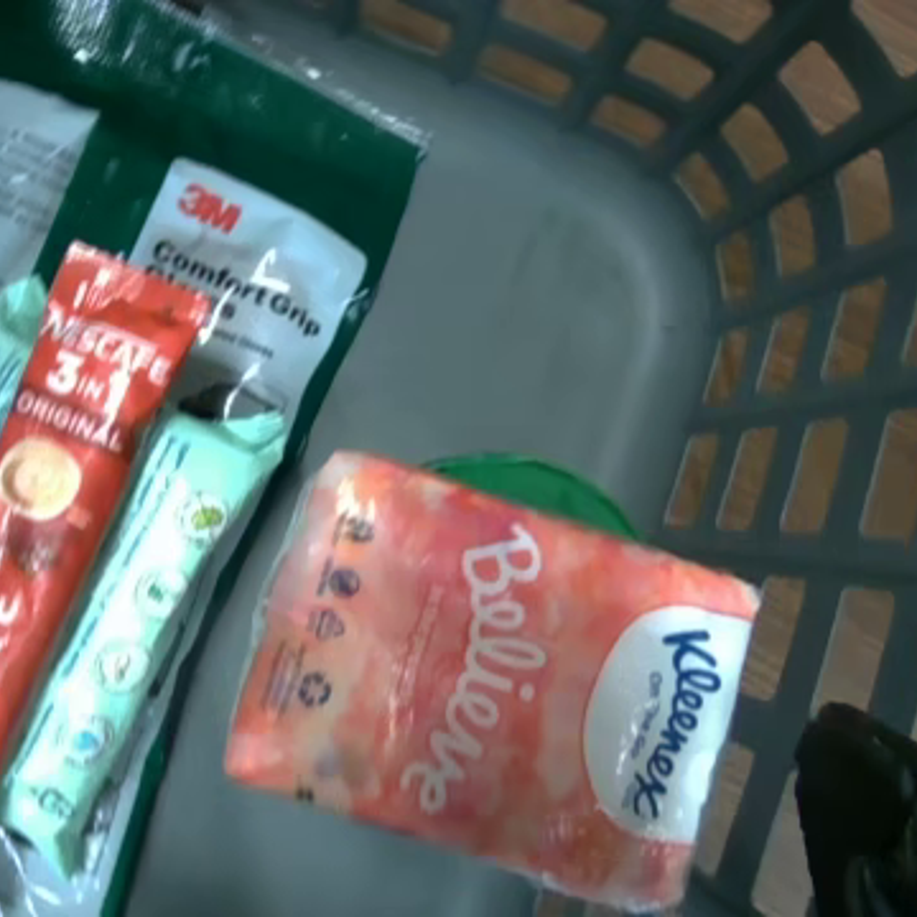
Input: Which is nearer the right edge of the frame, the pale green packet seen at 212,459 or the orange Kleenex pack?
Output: The orange Kleenex pack
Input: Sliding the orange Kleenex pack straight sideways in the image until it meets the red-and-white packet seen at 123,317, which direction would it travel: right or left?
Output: Left
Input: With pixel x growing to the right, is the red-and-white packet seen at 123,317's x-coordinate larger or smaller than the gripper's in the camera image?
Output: Smaller
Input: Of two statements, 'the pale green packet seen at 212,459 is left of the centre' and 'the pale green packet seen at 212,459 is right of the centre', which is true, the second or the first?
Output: The first
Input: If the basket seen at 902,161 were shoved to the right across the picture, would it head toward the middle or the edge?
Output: The edge
